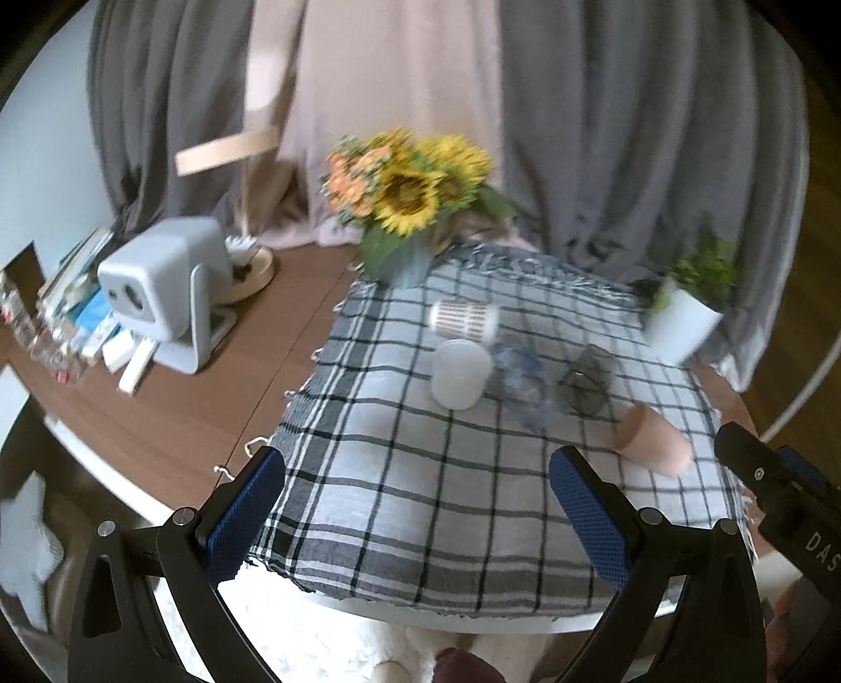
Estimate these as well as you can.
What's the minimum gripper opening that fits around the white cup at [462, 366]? about 6.2 cm
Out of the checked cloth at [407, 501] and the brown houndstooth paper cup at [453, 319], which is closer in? the checked cloth
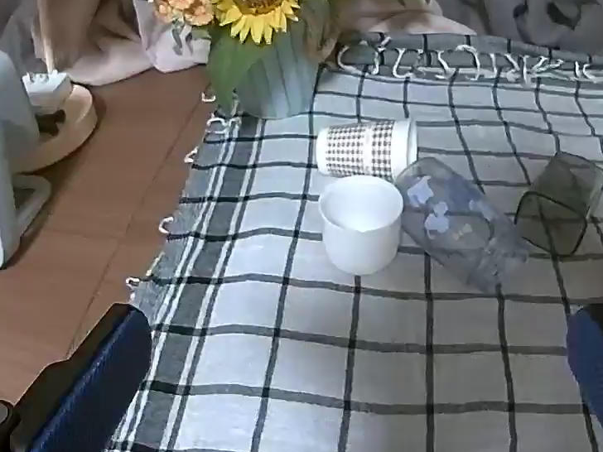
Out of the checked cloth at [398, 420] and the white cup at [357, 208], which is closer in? the checked cloth
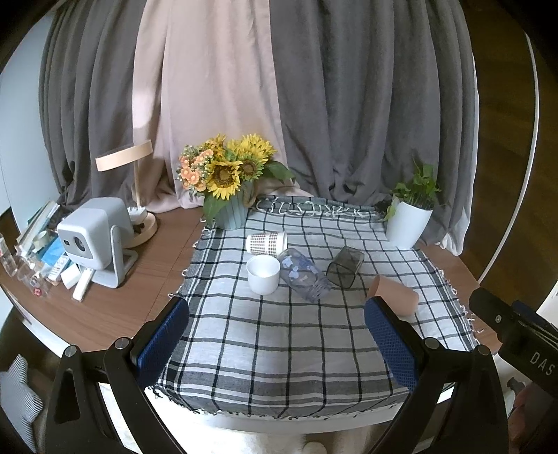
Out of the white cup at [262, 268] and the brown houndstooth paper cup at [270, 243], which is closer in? the white cup
